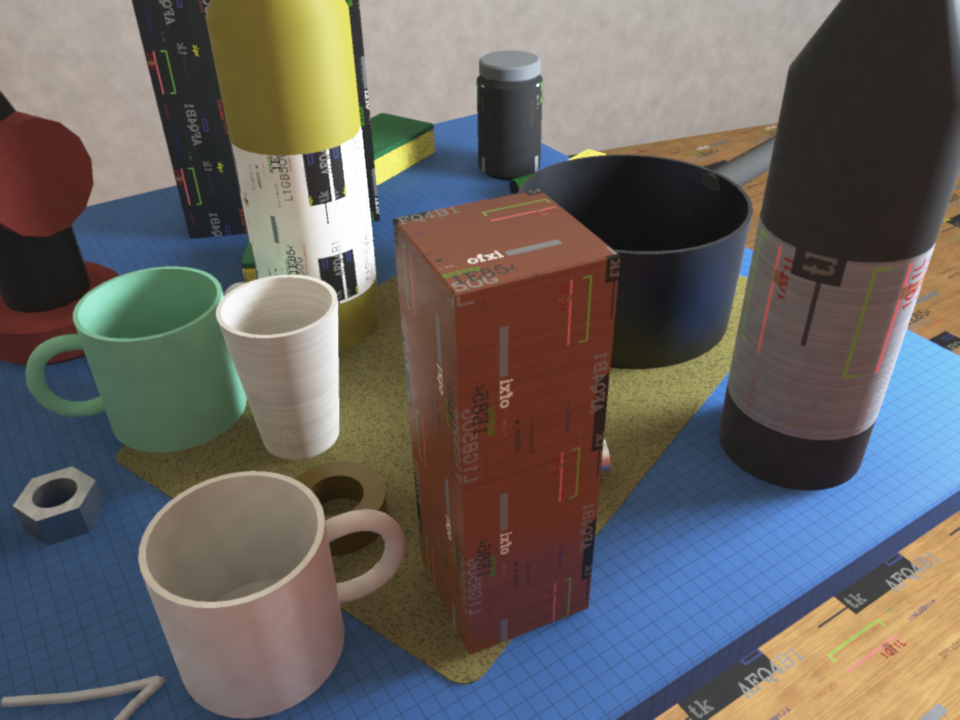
the pot located at [657, 216] depth (m):
0.70
straight-line distance the pot located at [657, 216] to the nut located at [65, 515] (m):
0.49
3D dist the jar located at [509, 114] to the mug located at [246, 557] (m):
0.55
3D dist the spot at pixel [201, 686] to the spot at pixel [266, 433] (m):
0.18
the mug located at [246, 557] z distance from camera (m):
0.43
closer to camera (the nut located at [65, 515] vs the spot at pixel [345, 163]):
nut located at [65, 515]
range the spot at pixel [345, 163] to the spot at pixel [249, 538] (m):
0.26
the spot at pixel [767, 259] depth estimate (m):
0.45
